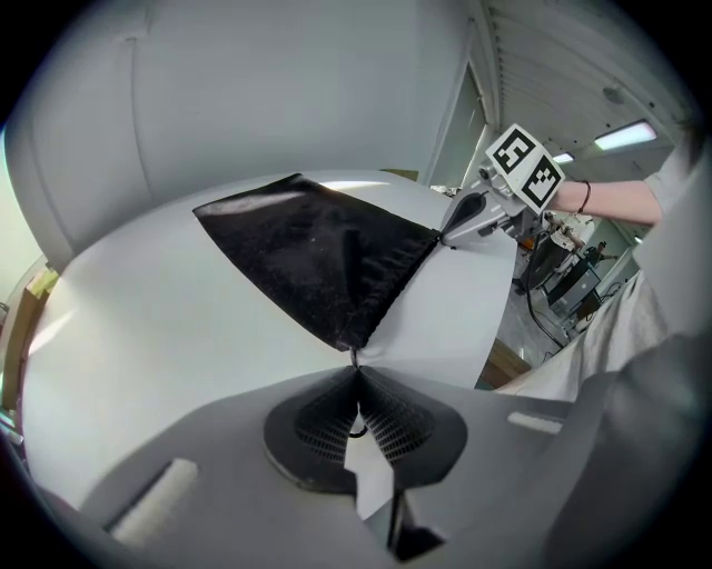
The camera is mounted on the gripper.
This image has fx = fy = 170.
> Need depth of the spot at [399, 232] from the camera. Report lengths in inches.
roughly 9.9 inches
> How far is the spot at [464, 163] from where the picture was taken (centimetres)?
roughly 251.7 centimetres
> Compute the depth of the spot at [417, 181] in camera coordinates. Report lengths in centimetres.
roughly 138.9 centimetres
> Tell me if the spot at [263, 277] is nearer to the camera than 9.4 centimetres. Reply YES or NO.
NO
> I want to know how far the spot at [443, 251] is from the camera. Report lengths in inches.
roughly 9.7 inches
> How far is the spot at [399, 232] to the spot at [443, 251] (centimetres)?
roughly 7.6 centimetres
